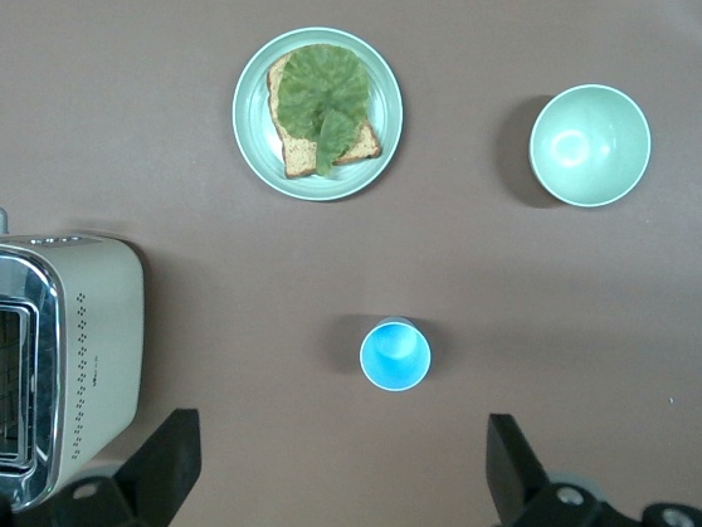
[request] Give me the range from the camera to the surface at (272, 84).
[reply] 22.5 in.
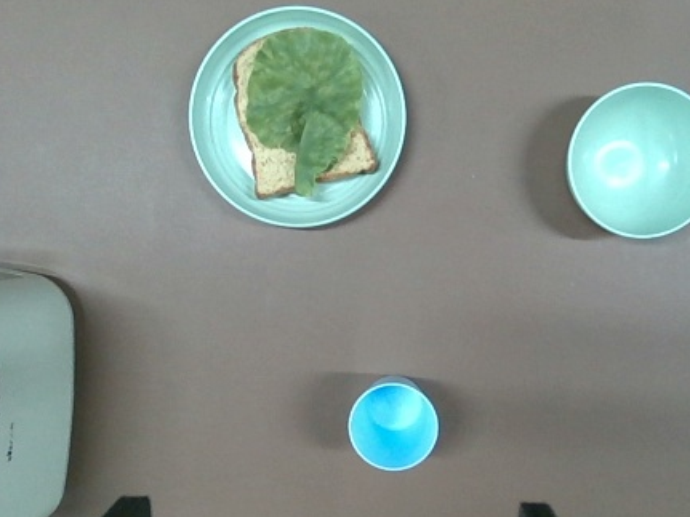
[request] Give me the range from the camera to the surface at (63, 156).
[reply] 24.4 in.
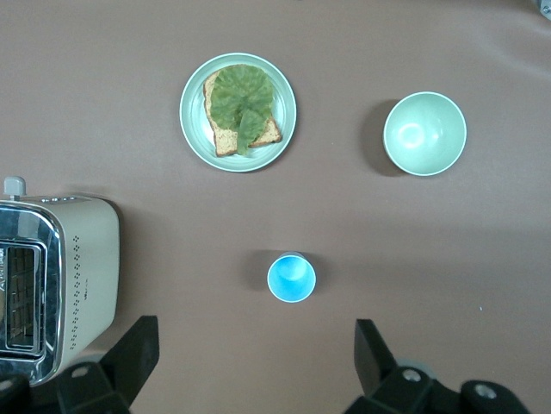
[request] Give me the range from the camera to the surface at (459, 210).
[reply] 23.9 in.
